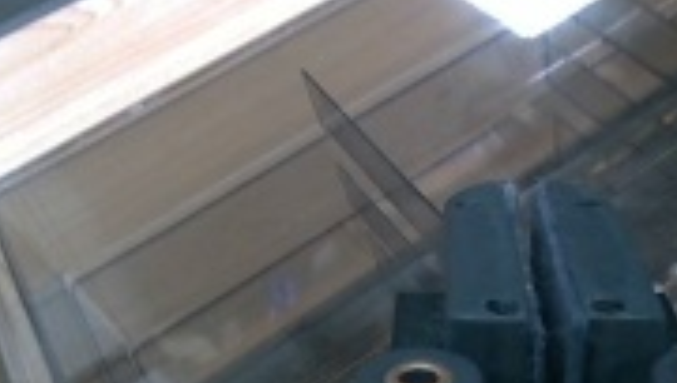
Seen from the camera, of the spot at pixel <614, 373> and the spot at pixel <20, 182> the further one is the spot at pixel <20, 182>.
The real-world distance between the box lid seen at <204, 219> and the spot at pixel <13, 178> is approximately 0.044m.
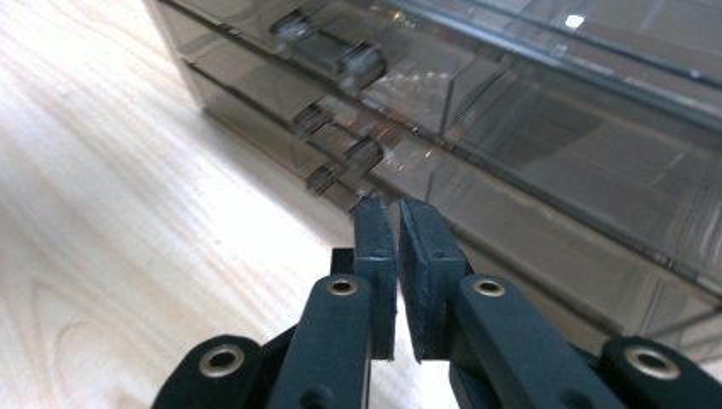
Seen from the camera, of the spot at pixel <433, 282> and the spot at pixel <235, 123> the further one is the spot at pixel <235, 123>.
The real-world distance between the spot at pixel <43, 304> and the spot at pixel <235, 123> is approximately 0.117m.
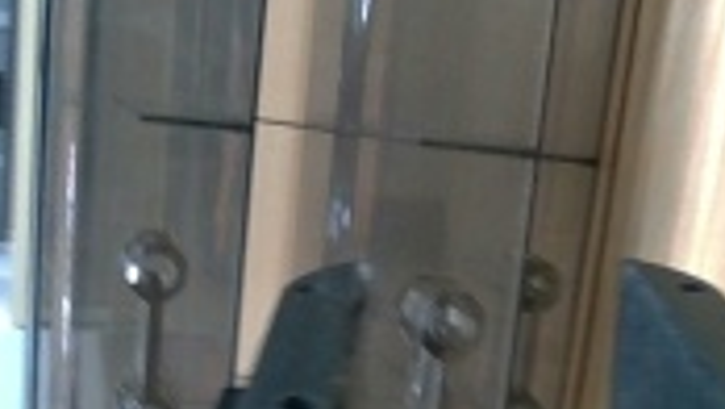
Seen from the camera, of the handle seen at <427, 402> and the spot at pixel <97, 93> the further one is the handle seen at <427, 402>.
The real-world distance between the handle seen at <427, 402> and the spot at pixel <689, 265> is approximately 0.052m.
